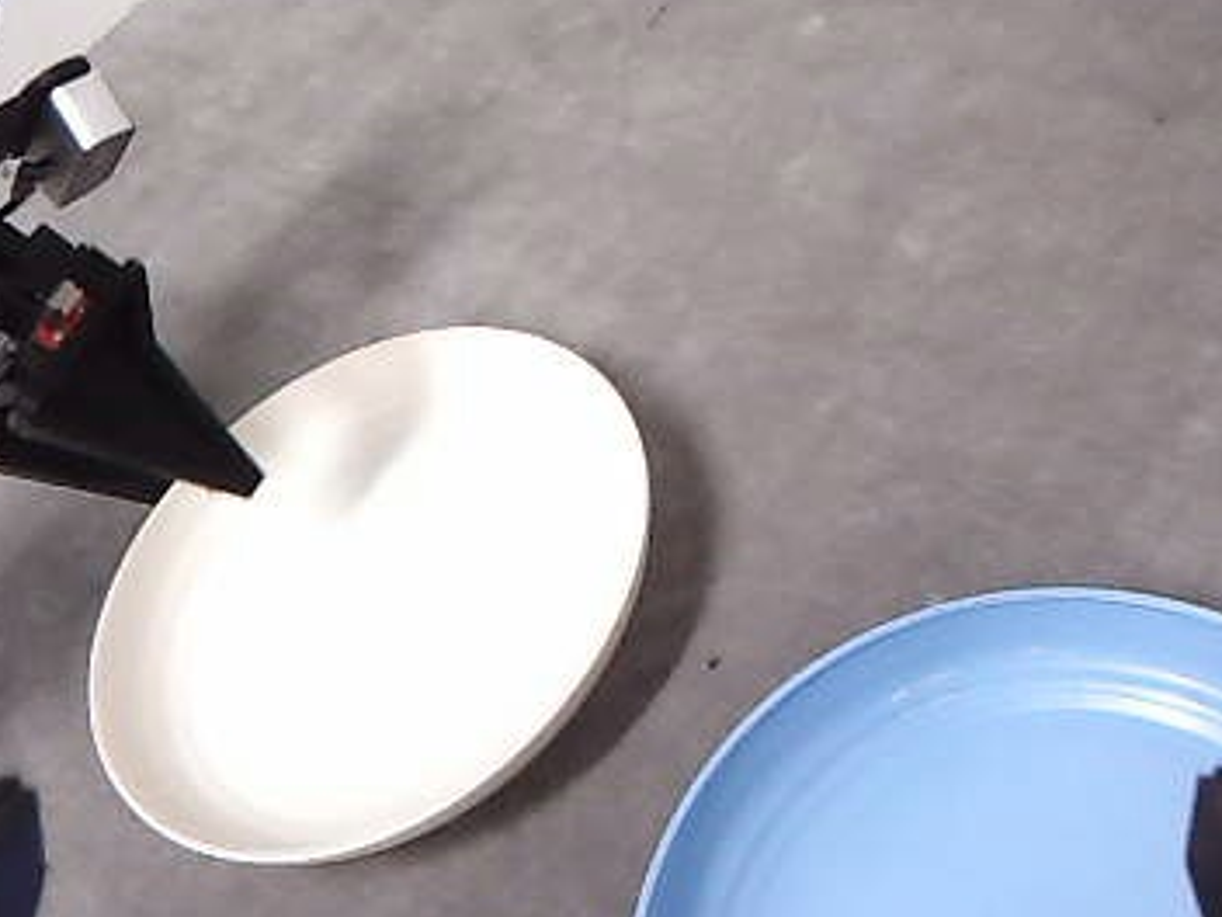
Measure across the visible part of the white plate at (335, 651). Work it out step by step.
Physical size ≈ 19.5 cm
Opposite edges: (149, 823), (598, 373)
Size in pixels = √((598 − 149)² + (823 − 373)²) = 636 px
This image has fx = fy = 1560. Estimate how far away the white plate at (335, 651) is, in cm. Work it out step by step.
Distance from the camera = focal length × physical size / size in pixels = 1560 × 19.5 / 636 = 47.8 cm
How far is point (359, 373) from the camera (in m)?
0.570
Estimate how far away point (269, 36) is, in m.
0.782
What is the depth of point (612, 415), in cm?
50.0
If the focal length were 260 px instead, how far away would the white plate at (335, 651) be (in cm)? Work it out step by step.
Distance from the camera = focal length × physical size / size in pixels = 260 × 19.5 / 636 = 8.0 cm
